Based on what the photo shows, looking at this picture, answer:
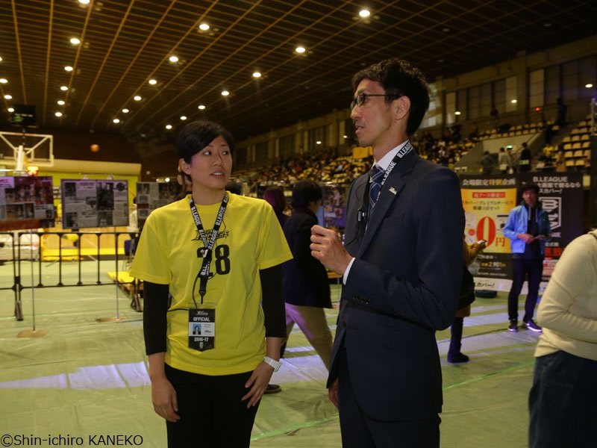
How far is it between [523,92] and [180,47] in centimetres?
1199

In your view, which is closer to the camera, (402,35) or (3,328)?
(3,328)

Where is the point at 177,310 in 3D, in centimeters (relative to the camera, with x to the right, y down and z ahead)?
(-45, 32, 167)

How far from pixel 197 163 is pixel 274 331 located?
0.71m

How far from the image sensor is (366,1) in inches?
416

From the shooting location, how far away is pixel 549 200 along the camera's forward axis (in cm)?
669

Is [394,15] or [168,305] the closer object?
[168,305]

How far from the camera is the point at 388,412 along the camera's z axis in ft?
4.22

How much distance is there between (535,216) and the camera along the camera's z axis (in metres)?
5.86

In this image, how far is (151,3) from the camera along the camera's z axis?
10.6 meters

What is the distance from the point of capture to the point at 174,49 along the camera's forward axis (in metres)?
13.9

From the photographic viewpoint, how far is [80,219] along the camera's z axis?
5.76 m

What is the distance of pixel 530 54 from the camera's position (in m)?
15.6

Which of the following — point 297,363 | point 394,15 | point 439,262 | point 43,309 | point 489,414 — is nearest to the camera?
point 439,262

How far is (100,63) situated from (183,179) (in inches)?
613

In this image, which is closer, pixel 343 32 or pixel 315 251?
pixel 315 251

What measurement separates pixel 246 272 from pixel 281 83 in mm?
17187

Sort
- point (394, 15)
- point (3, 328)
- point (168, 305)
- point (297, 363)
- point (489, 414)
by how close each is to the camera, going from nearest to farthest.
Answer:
point (168, 305) < point (489, 414) < point (297, 363) < point (3, 328) < point (394, 15)

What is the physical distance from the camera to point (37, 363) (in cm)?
437

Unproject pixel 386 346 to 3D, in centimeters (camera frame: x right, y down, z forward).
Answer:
(26, 36, 130)

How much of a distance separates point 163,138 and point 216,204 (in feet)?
103

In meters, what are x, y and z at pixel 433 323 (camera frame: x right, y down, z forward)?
(0.37, 0.27, 1.22)

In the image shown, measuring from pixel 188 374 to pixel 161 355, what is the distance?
0.40ft
